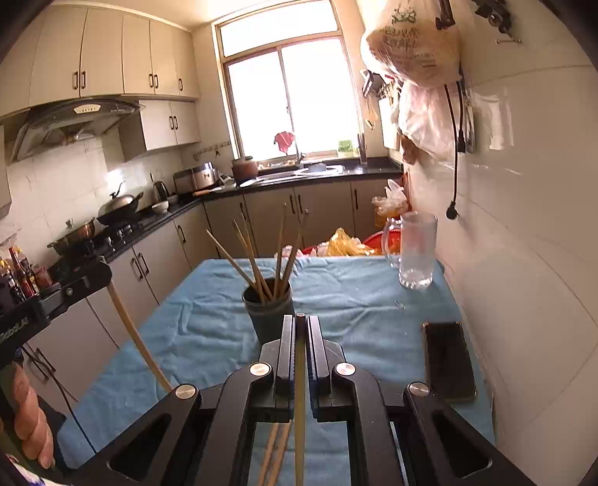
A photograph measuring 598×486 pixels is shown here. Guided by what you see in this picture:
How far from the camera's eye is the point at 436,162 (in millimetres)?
729

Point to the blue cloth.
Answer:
(351, 303)

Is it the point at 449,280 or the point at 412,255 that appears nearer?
the point at 412,255

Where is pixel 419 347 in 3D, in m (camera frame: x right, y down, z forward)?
(0.199, 0.168, 0.327)

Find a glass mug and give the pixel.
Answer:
(415, 251)

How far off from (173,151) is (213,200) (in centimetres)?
94.7

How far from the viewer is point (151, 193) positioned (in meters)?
1.775

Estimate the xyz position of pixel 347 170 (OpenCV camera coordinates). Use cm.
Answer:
(33.6, -51.1, 158.5)

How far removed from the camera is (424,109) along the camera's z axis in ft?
1.787

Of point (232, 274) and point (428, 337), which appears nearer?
point (428, 337)

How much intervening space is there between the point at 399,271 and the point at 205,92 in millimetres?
2299

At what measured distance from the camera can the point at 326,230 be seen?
1.620 metres

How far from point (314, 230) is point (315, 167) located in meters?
0.462

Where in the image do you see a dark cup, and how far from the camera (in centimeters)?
[269,315], 34.8 centimeters

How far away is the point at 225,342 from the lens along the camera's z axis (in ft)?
1.333

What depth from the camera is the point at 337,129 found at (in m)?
1.885

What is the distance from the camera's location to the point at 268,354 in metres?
0.087

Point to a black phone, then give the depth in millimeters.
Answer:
(448, 361), 278 millimeters

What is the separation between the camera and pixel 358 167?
5.429ft

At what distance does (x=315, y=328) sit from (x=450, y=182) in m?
0.743
